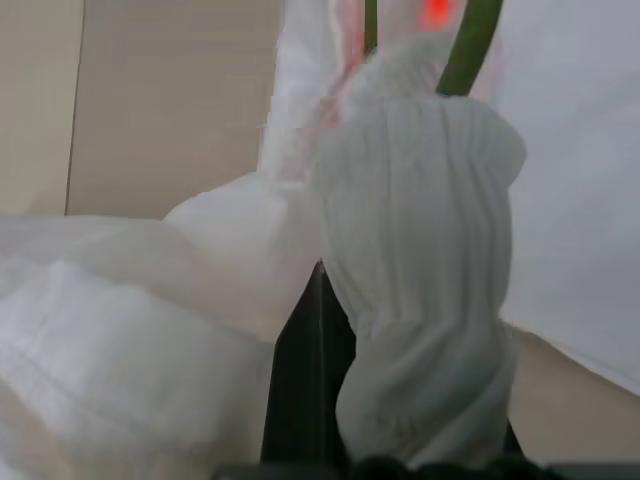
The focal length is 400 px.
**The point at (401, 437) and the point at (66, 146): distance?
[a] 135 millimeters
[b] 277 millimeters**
b

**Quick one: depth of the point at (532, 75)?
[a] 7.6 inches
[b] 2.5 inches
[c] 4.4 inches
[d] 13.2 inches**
a

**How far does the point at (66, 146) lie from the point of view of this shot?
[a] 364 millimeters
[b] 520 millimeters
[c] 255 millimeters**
c

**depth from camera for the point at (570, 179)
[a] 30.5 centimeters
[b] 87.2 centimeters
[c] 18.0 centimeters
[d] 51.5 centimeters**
c

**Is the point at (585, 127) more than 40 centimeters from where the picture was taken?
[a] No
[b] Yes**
a

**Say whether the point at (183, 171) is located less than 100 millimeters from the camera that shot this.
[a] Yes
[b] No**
b

